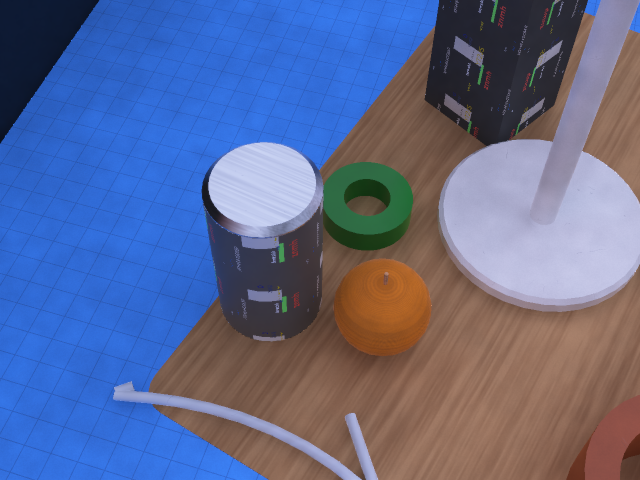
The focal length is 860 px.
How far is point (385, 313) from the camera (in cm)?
50.2
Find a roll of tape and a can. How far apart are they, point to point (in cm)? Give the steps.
Roll of tape: at (362, 226), depth ≈ 57.6 cm
Can: at (266, 238), depth ≈ 45.1 cm
Offset in the image plane ≈ 5.7 cm
Depth offset = 57.6 − 45.1 = 12.5 cm
Distance = √(offset in the image plane² + depth offset²) = √(5.7² + 12.5²) = 13.7 cm
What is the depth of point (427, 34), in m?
0.714
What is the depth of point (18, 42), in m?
0.634
